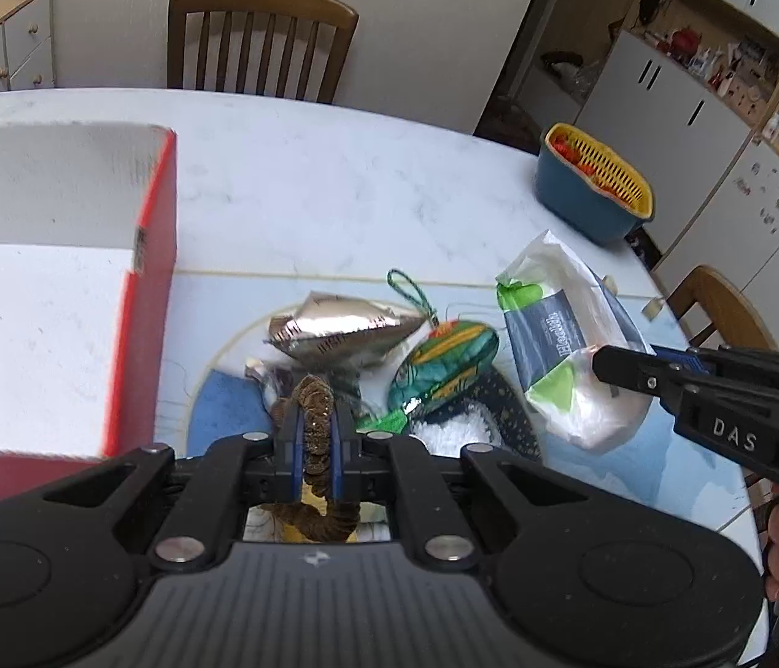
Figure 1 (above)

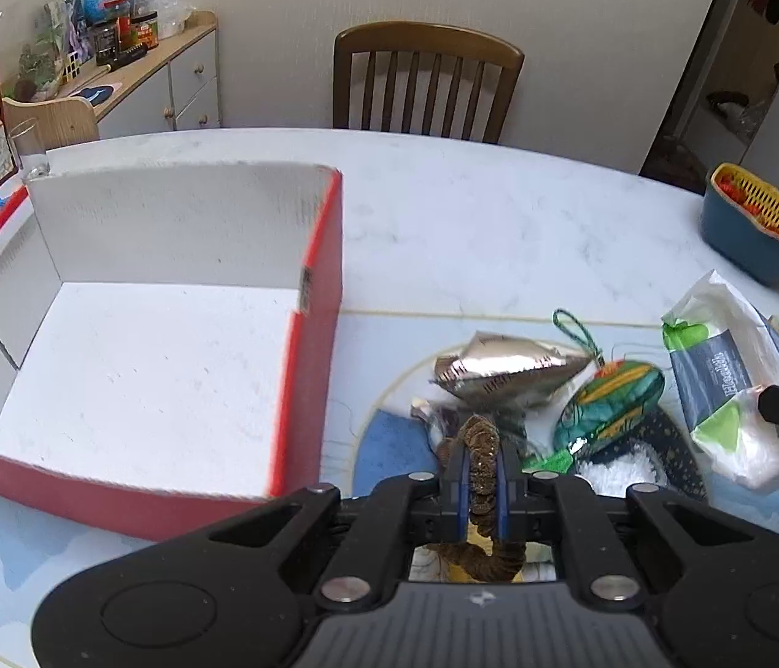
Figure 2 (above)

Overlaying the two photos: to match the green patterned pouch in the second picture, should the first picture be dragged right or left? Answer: right
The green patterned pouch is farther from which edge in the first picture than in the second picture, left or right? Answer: right
